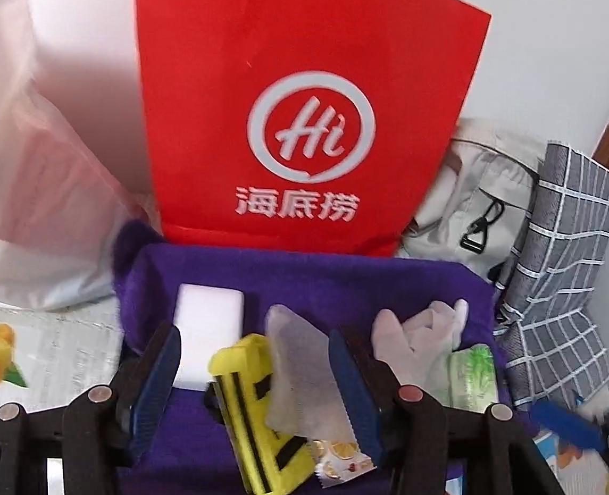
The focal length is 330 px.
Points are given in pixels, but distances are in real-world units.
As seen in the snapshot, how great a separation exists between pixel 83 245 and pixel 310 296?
7.90 inches

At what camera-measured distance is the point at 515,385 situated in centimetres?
26.4

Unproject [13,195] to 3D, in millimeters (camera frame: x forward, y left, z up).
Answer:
(130, 165, 31)

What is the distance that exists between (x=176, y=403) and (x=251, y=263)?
0.439 feet

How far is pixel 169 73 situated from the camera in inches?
6.43

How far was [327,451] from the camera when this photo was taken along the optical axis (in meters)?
0.208

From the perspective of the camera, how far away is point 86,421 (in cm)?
5.6

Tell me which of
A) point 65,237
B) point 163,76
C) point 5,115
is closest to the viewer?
point 5,115

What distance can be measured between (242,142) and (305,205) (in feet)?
0.246

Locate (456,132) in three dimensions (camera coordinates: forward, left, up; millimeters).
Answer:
(275, -148, 107)

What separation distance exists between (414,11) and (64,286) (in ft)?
1.050

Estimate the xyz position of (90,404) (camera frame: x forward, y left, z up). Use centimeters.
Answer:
(6.2, 5.2, -4.0)

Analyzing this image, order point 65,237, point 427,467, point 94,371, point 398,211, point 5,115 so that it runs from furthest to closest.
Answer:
point 398,211 → point 94,371 → point 65,237 → point 5,115 → point 427,467

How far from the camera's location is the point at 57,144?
0.540 ft

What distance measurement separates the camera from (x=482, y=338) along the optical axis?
10.92 inches

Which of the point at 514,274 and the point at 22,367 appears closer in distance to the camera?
the point at 22,367

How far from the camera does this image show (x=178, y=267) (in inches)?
10.47

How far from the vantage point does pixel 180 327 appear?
221 mm

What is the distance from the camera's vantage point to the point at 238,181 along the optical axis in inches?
9.12

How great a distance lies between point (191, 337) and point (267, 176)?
12.8cm

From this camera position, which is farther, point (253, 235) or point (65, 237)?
point (253, 235)

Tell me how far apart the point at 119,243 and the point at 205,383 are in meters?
0.139
